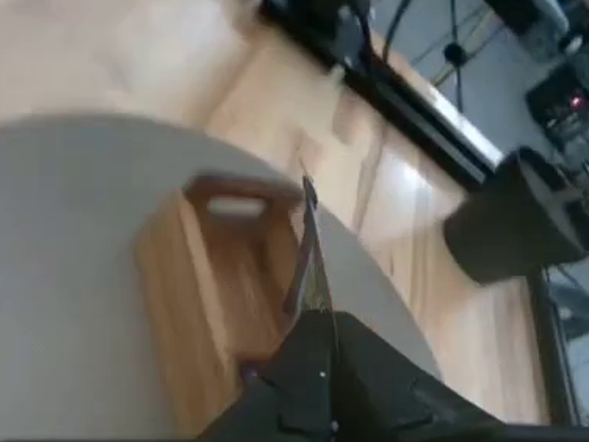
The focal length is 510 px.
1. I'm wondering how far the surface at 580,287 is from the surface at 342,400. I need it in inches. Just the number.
21.8
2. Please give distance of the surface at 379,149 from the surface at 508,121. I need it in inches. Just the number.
151.4
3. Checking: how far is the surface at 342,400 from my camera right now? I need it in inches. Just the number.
3.2
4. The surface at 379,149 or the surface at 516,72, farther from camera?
surface at 516,72
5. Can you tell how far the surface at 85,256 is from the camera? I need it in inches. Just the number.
9.7
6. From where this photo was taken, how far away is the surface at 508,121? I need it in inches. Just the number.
156.3
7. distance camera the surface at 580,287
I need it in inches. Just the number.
21.6
